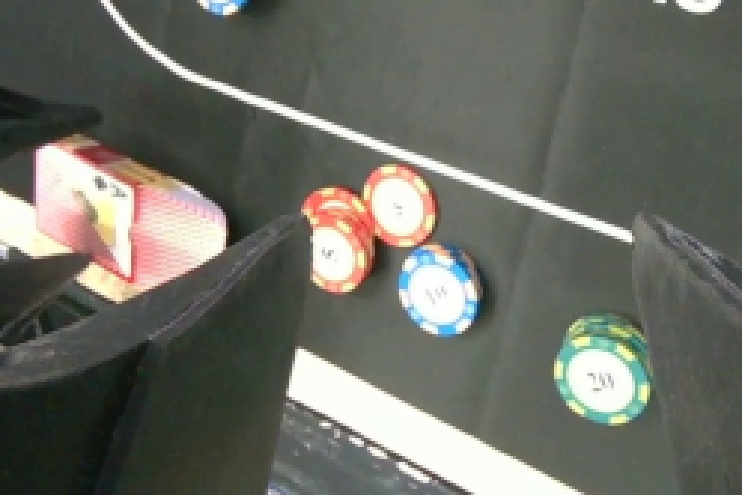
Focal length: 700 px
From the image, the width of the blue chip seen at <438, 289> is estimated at 1.6in.
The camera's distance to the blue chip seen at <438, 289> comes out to 12.5in.
